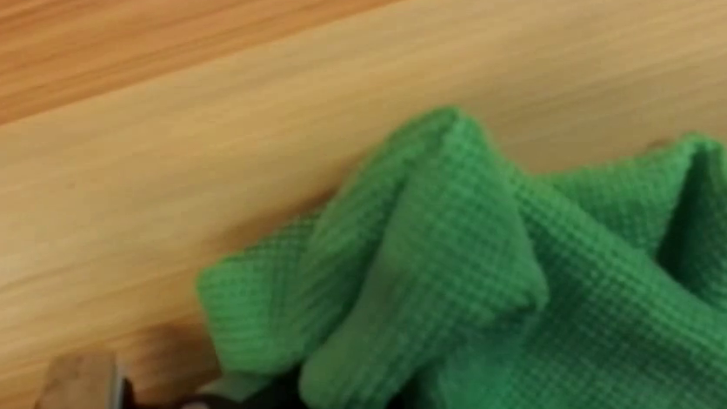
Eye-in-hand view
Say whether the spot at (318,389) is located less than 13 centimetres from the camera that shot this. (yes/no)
Yes
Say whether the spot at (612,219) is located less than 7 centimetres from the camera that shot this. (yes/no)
No
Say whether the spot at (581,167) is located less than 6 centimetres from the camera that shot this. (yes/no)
No
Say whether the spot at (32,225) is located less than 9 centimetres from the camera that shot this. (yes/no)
No
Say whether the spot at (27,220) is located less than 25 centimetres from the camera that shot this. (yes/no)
Yes
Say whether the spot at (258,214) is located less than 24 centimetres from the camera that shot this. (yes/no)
Yes
